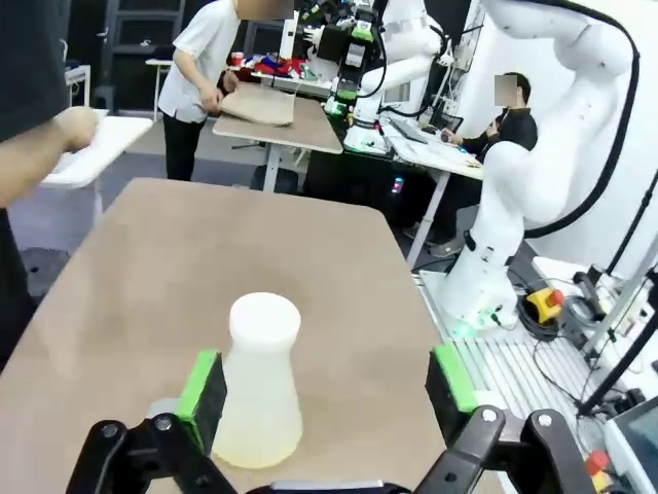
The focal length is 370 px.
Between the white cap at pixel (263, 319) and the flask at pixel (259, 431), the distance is 114 mm.
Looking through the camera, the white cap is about 261 mm away.
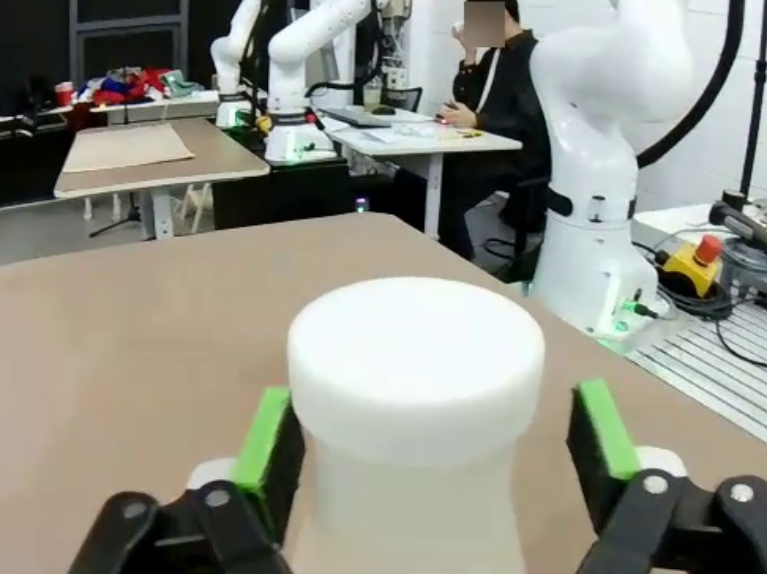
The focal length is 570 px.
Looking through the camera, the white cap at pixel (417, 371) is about 95 mm away.
